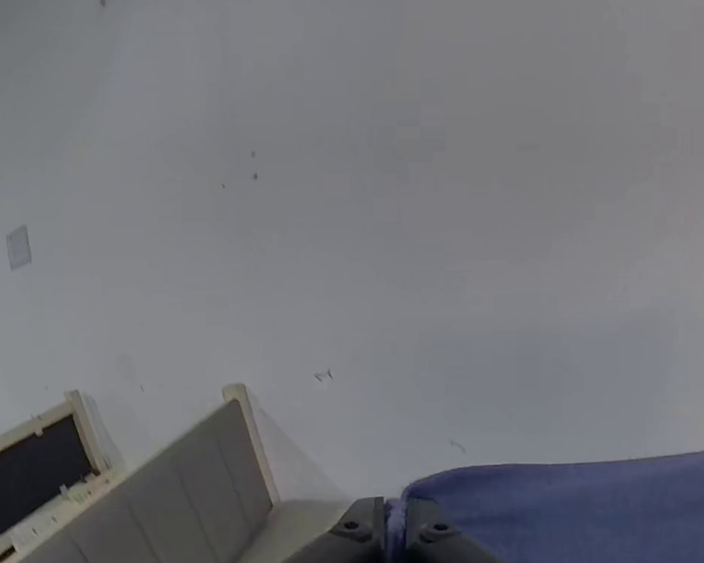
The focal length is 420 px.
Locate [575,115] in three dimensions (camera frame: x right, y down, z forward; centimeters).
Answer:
(48.7, -38.3, 81.9)

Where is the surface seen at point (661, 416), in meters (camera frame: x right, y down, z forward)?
(0.770, 0.328, 0.832)

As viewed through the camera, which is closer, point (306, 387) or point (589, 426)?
point (589, 426)

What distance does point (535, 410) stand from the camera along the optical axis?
943 mm

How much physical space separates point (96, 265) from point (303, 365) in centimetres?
86.2

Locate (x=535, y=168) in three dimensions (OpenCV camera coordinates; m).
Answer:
(0.402, -0.259, 0.870)

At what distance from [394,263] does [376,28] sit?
0.59 m

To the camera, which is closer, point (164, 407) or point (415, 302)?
point (415, 302)

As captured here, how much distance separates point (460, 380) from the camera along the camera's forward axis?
99.7 centimetres

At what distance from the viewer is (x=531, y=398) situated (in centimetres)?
94.3

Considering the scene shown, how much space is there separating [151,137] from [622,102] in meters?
1.29

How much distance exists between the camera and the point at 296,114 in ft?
3.40

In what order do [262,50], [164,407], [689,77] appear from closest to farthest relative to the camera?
1. [689,77]
2. [262,50]
3. [164,407]

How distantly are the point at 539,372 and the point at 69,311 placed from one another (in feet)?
5.45

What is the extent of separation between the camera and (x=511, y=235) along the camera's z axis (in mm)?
911

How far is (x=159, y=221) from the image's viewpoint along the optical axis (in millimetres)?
1226

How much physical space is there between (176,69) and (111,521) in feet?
3.93

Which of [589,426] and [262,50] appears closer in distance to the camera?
[589,426]

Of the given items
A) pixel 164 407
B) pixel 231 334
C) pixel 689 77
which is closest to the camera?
pixel 689 77

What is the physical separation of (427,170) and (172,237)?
0.77m

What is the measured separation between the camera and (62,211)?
1395 mm

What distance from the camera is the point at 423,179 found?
0.96m

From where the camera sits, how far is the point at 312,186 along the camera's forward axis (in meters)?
1.05
